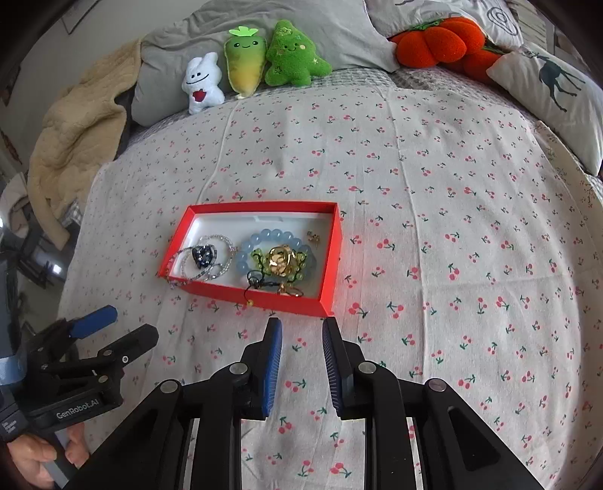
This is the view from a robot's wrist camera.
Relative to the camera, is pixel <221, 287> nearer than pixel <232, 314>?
yes
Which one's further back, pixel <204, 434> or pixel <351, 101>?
pixel <351, 101>
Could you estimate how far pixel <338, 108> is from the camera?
about 323 mm
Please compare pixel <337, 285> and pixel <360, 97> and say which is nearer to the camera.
pixel <337, 285>
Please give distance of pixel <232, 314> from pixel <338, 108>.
about 355 mm
